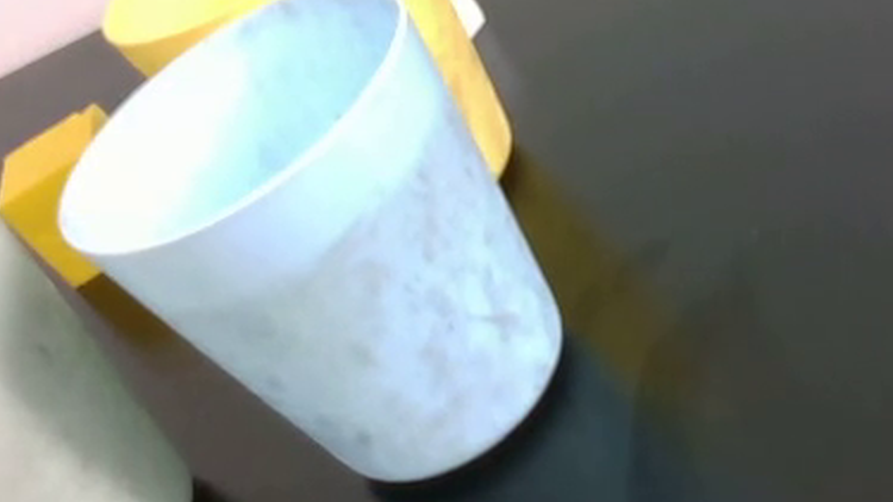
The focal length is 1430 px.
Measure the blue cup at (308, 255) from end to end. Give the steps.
Actual size ≈ 9.9 cm
Edges: (194, 45), (431, 479)
Size in pixels = √((431 − 194)² + (479 − 45)²) = 494 px
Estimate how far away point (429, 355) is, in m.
0.26
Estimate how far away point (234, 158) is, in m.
0.29
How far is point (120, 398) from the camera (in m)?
0.29
